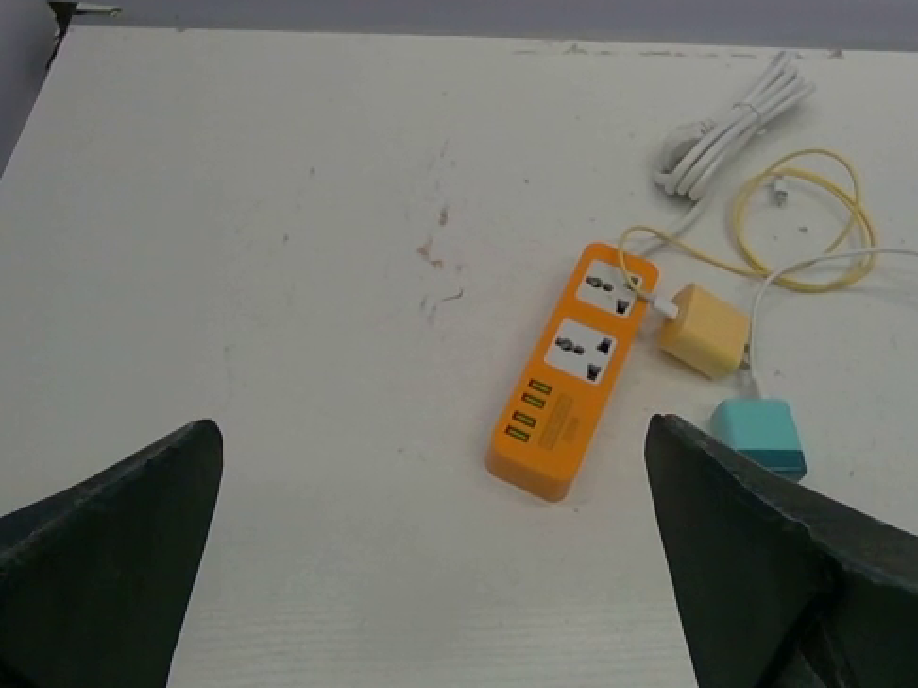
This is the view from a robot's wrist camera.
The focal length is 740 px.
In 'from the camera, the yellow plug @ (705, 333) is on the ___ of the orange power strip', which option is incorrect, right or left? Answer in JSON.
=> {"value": "left"}
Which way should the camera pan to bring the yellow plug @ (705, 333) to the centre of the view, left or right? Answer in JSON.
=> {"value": "right"}
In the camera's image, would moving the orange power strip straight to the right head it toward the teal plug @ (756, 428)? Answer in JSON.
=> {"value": "yes"}
